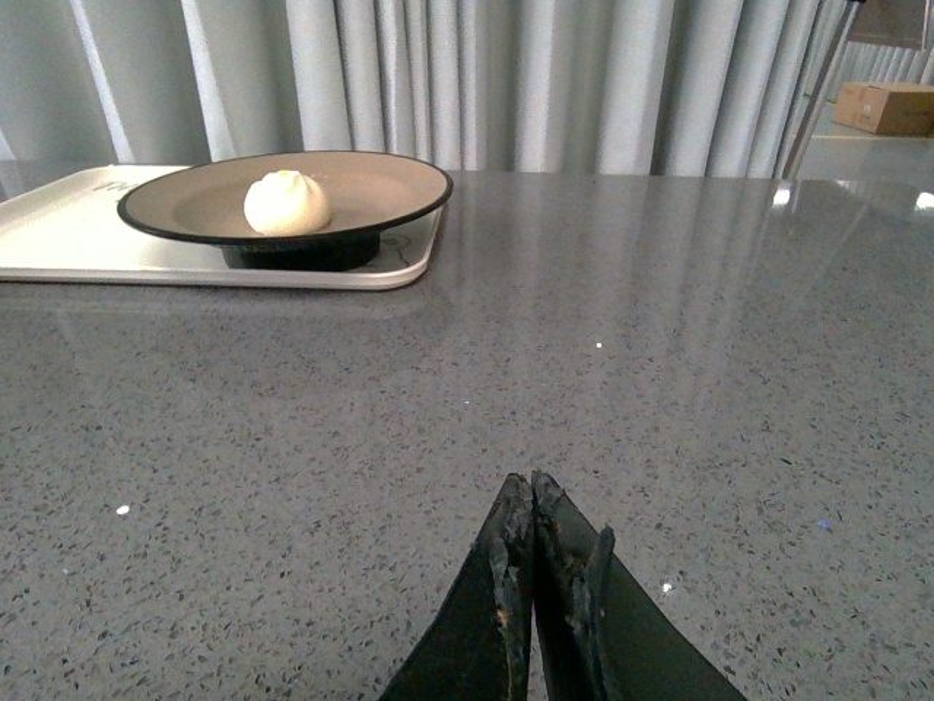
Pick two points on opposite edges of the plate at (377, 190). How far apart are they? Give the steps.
Actual size ≈ 21.1 cm
Edges: (118, 214), (452, 190)
Size in the image = √((452 - 118)² + (214 - 190)²) = 335 px
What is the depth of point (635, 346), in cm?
32.4
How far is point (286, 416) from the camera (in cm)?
26.5
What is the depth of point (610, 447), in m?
0.250
